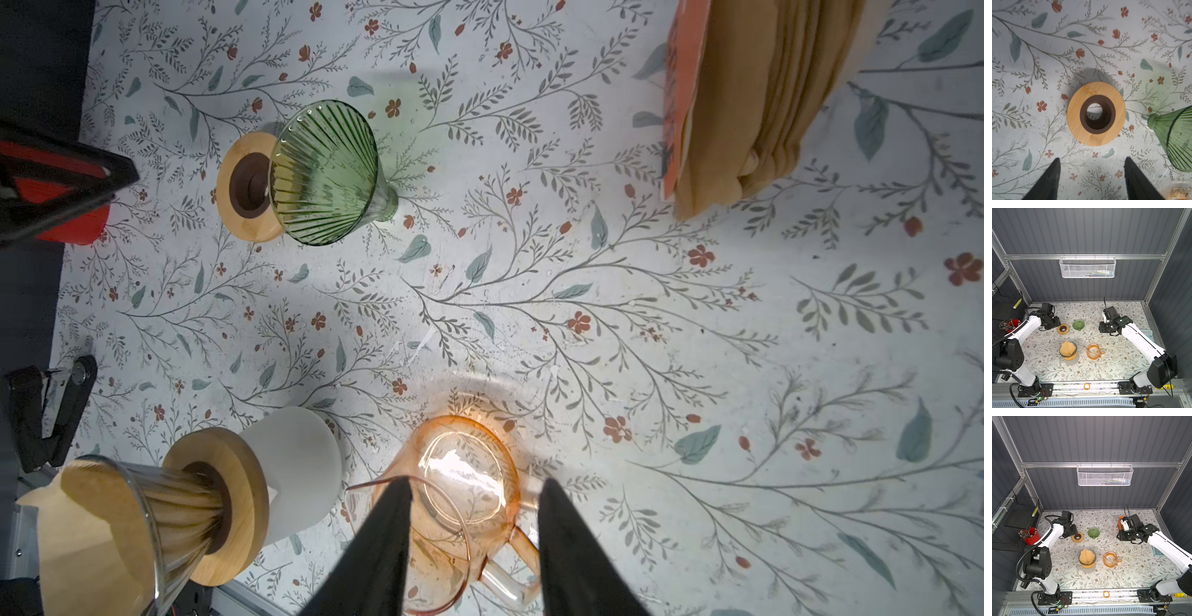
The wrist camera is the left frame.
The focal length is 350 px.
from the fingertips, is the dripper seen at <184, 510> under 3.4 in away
no
